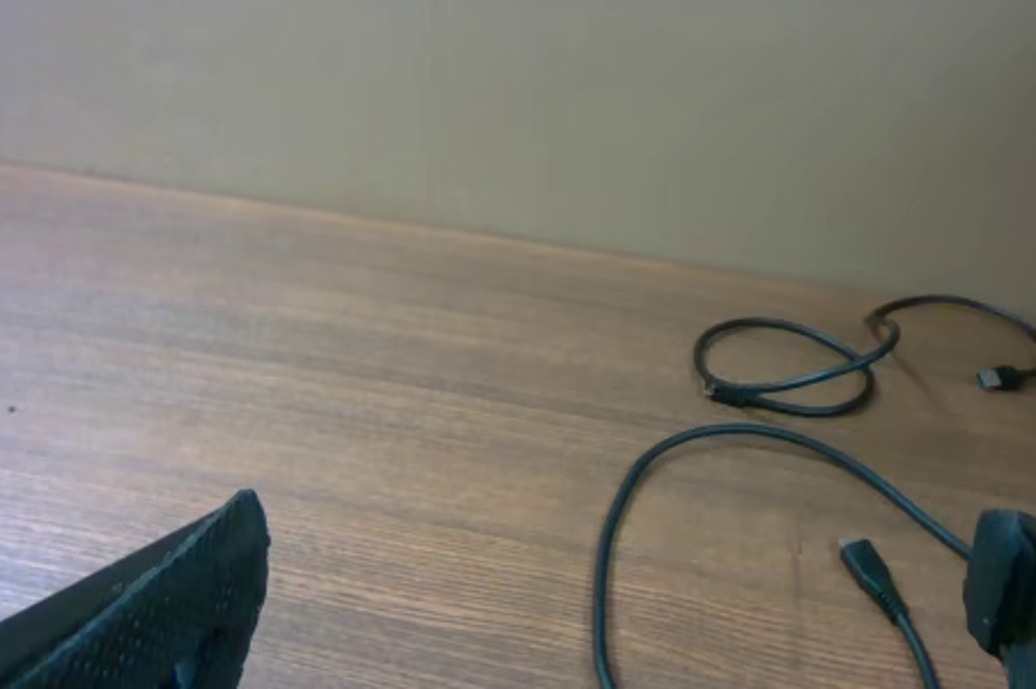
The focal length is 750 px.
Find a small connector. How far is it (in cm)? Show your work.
Location: (869, 570)
Opposite edges: (850, 541), (899, 618)
Size in pixels = √((899 − 850)² + (618 − 541)²) = 91 px
True size ≈ 3.9 cm
Distance from the camera = focal length × true size ÷ size in pixels = 750 × 3.9 ÷ 91 = 32.1 cm
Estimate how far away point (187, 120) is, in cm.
63.6
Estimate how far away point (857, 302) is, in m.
0.61
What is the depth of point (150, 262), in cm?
53.4
